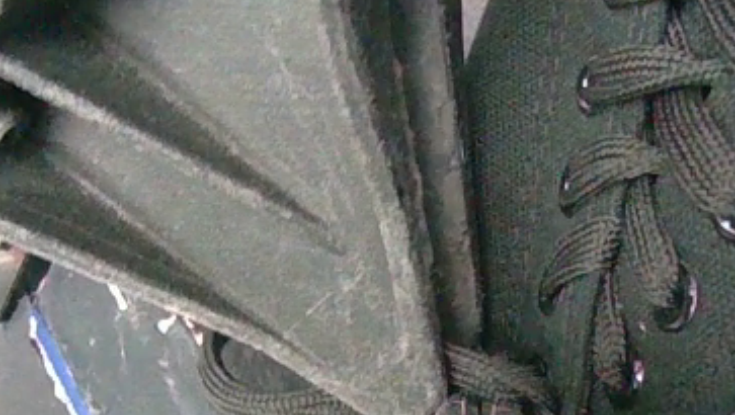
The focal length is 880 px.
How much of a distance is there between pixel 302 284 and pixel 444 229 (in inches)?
0.83

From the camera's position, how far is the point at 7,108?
121mm

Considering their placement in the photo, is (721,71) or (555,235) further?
(555,235)

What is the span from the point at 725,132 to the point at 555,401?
0.048 m

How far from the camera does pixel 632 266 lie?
122 millimetres

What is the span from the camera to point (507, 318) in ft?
0.463

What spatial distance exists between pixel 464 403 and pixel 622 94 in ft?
0.170

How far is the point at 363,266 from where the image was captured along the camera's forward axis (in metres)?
0.120

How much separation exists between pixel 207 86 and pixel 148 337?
0.189m

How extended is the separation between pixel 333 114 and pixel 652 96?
0.046 meters

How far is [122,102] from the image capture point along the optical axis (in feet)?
0.372

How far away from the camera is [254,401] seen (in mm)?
179

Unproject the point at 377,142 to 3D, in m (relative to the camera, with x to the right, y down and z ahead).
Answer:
(0.002, -0.008, 0.110)

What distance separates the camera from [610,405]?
12.4cm

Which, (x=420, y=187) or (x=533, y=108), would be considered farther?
(x=533, y=108)

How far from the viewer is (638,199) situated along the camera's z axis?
122mm

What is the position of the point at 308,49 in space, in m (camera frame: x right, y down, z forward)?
(-0.006, -0.018, 0.108)

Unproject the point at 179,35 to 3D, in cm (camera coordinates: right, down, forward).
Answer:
(-2.1, -2.0, 11.2)

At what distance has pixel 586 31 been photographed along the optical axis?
5.26 inches

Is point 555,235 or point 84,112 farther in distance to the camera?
point 555,235

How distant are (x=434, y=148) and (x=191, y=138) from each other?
1.22 inches
